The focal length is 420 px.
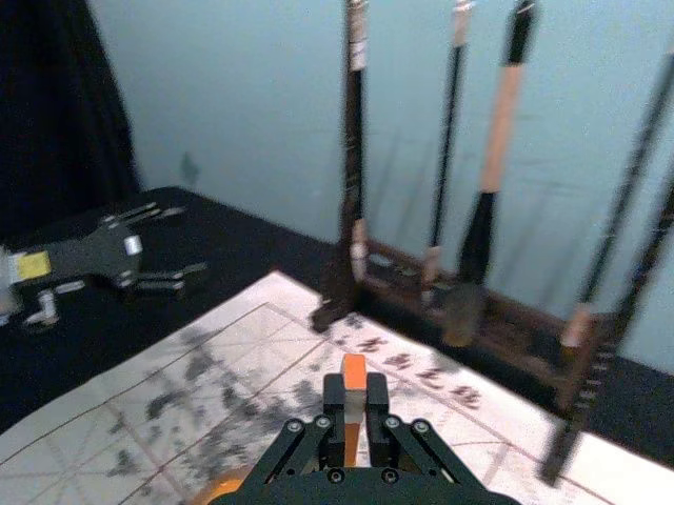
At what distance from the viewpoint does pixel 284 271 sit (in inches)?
22.22

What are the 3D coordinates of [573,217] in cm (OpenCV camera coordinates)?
(22.9, -3.4, 39.4)

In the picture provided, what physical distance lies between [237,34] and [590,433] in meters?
0.630

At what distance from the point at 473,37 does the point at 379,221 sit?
239 millimetres

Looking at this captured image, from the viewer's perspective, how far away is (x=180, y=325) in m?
0.477

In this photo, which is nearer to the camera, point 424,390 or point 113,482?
point 113,482

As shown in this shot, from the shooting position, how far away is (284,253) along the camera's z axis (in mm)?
606

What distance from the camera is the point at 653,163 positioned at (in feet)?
1.113

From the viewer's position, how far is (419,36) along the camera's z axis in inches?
16.71

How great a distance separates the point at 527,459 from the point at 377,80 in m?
0.404

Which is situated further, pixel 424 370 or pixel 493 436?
pixel 424 370

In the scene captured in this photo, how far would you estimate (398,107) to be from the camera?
46.9 cm

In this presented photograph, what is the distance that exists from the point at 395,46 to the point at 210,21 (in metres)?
0.324

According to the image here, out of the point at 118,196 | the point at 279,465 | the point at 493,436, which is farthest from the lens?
the point at 118,196

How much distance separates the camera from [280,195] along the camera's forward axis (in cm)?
65.9

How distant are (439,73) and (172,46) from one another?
48.8 cm

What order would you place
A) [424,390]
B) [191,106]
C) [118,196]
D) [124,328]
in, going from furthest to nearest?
[118,196], [191,106], [124,328], [424,390]

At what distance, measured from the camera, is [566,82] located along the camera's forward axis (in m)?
0.356

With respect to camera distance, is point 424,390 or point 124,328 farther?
point 124,328

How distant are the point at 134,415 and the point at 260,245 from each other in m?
0.309

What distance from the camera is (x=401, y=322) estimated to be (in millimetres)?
465

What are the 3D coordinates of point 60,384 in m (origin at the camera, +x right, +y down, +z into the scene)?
(-0.268, 0.129, 0.402)

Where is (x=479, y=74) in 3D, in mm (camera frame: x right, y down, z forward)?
(141, -174, 400)
